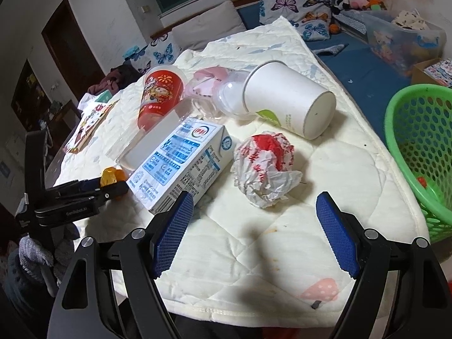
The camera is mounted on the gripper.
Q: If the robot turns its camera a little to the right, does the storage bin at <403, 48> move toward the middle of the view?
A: yes
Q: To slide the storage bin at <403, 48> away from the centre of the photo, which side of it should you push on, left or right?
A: left
